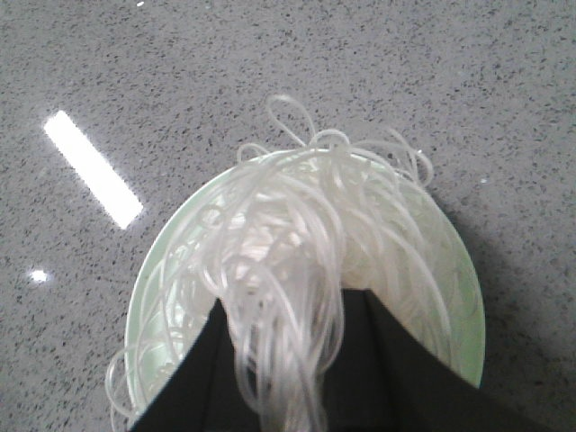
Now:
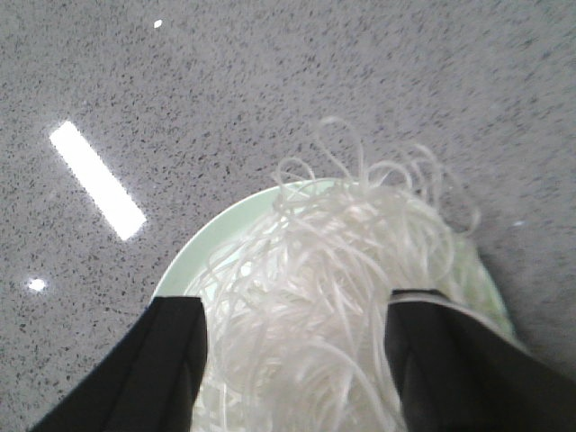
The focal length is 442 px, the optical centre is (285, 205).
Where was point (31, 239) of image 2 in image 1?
[25, 216]
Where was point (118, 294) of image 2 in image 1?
[109, 264]
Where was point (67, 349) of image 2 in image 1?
[62, 318]
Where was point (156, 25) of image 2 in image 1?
[138, 5]
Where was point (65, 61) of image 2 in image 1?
[51, 43]
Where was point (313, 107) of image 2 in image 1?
[291, 79]
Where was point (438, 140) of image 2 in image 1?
[408, 106]
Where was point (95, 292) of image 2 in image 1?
[87, 262]
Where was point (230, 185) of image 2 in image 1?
[213, 157]
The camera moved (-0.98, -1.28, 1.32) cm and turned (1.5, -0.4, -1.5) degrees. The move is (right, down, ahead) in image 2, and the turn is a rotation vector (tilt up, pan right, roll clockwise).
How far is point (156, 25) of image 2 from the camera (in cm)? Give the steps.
In image 1: (138, 5)
Lens distortion: small
Without the rotation = (138, 5) rotated by (-1.5, 0.4, 1.5) degrees = (148, 16)
Shift in y = 16 - 25 = -9 px, too small to triangulate
Estimated depth ≈ 35.8 cm
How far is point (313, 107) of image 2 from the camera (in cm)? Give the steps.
In image 1: (291, 79)
Lens distortion: small
Without the rotation = (291, 79) rotated by (-1.5, 0.4, 1.5) degrees = (297, 92)
Shift in x = 297 - 313 = -16 px
Pixels from centre = 297 - 285 = 12 px
Depth = (focal length × move right - pixels from centre × move ahead) / shift = (442 × (-0.98) - 12 × 1.32) / (-16) = (-433.16 - 15.84) / (-16) = -449 / (-16) = 28.1 cm
